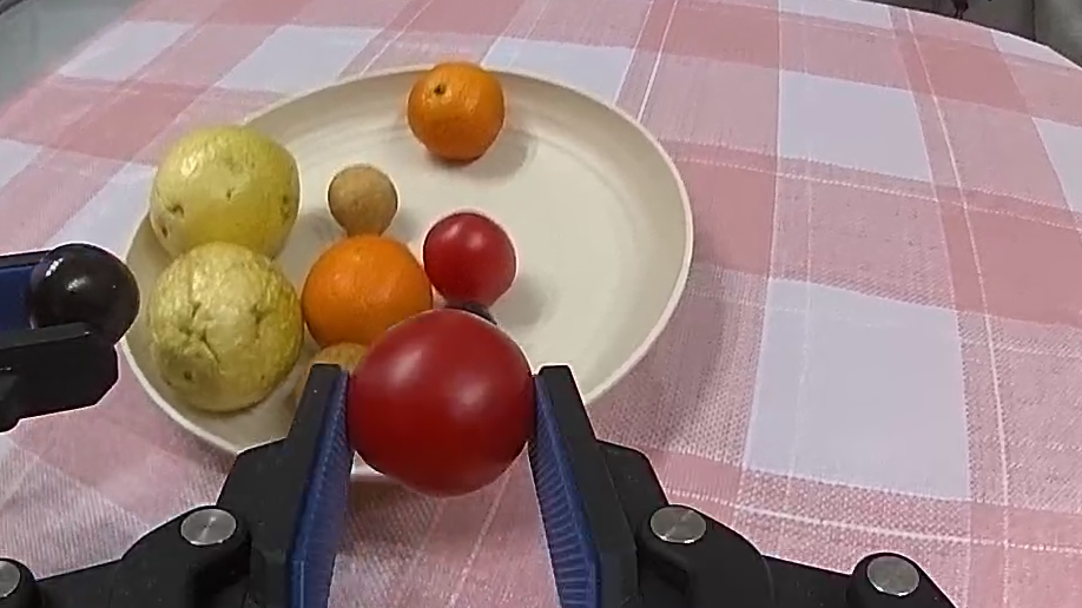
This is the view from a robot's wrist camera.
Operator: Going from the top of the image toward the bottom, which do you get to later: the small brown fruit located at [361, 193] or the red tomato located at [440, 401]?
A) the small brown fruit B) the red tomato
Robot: B
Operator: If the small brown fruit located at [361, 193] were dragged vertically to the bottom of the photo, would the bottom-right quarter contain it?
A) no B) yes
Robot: A
